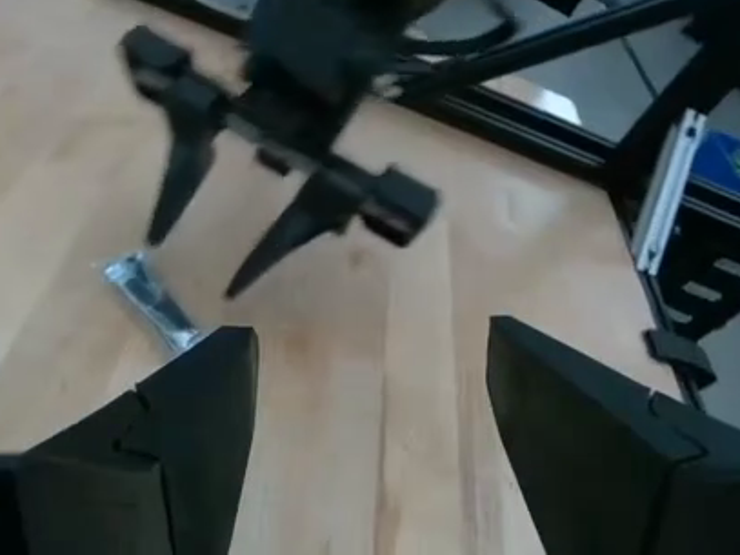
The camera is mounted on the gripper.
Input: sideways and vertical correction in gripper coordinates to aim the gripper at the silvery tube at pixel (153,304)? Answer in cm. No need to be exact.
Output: The gripper should go 10 centimetres left and 9 centimetres down.
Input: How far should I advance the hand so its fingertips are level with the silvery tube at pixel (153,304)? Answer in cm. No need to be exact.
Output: 18 centimetres in the pointing direction.
